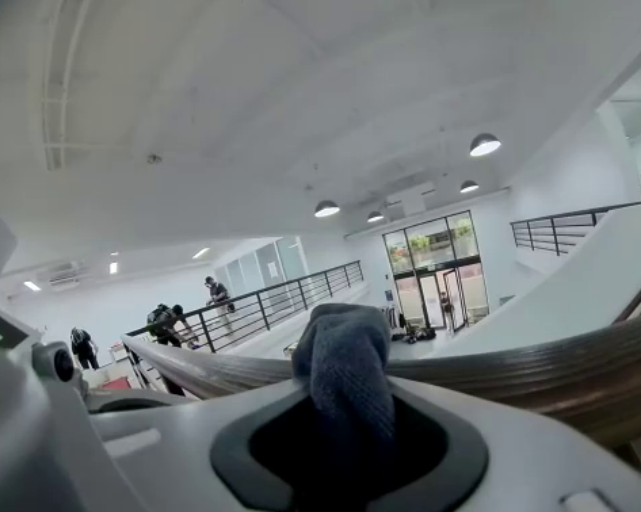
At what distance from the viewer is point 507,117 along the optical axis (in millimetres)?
2723

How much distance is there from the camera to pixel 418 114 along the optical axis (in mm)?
3155

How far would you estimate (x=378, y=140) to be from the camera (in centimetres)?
387.1

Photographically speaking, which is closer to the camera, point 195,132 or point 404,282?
point 195,132

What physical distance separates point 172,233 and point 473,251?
8381mm

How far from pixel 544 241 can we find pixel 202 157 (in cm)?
683.7

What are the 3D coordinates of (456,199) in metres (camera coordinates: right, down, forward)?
(4.390, -1.982, 5.819)

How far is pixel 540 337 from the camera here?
905mm

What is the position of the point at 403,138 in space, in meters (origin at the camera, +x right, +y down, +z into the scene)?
(1.655, -2.540, 3.868)

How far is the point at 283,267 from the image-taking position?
6.45 m

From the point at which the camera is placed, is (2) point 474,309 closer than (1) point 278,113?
No

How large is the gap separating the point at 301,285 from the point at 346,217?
351.8 centimetres

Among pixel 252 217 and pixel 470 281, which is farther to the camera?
pixel 470 281

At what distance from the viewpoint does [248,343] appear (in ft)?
11.75

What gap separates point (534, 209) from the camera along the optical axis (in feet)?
11.05

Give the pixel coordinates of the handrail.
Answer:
[621,355]

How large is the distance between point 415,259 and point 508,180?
4246mm

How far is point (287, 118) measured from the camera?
2964 mm
